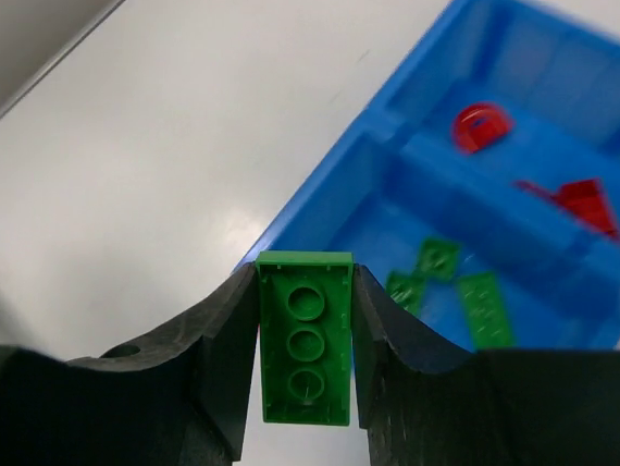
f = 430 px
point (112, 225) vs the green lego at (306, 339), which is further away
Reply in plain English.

Between point (112, 225) and the green lego at (306, 339), the greater distance from the camera belongs to point (112, 225).

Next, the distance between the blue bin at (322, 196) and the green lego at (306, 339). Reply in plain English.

distance from the blue bin at (322, 196) to the green lego at (306, 339) is roughly 17.7 cm

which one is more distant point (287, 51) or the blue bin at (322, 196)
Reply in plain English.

From the camera's viewpoint, the farther of point (287, 51) and the blue bin at (322, 196) is point (287, 51).

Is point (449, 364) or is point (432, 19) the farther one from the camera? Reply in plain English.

Of point (449, 364) and point (432, 19), the more remote from the camera is point (432, 19).

